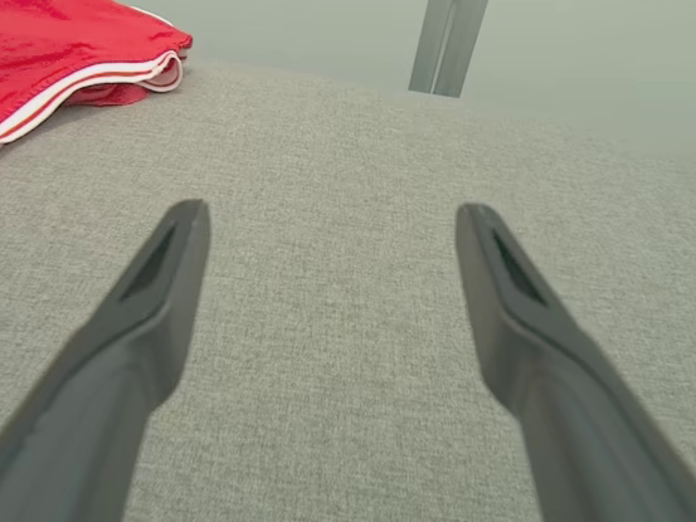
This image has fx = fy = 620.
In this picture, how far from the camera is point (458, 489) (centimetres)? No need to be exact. Roughly 23 cm from the viewpoint.
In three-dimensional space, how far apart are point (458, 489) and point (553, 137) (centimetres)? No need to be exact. About 31 cm apart.
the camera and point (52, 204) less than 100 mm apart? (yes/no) no
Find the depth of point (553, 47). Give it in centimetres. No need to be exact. I'd estimate 81 cm.
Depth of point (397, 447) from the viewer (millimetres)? Its depth is about 233 mm.
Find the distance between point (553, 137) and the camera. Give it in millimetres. I'd say 460 mm.
